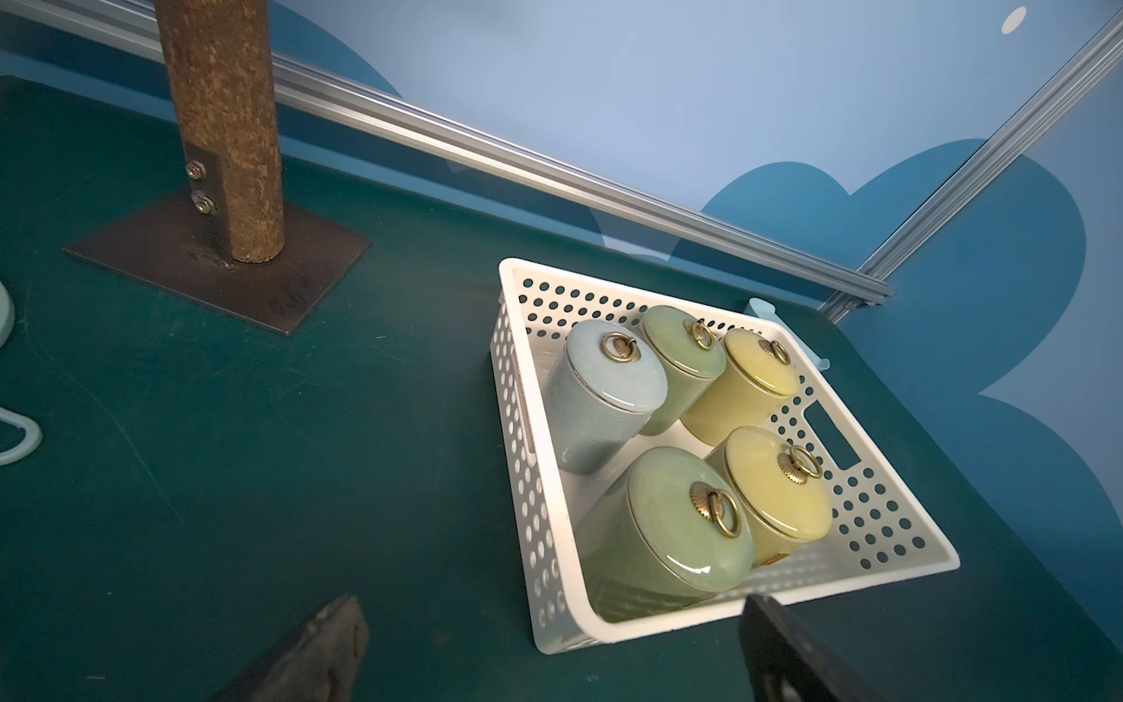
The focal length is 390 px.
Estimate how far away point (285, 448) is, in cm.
23.3
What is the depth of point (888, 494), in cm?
33.2
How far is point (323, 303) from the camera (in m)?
0.309
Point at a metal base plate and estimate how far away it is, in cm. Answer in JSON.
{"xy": [154, 247], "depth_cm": 27.9}
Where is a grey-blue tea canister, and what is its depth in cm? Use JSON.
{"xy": [606, 391], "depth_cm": 24.5}
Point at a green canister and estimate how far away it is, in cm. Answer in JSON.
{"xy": [664, 539], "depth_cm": 19.1}
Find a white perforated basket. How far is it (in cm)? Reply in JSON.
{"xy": [883, 544], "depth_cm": 33.1}
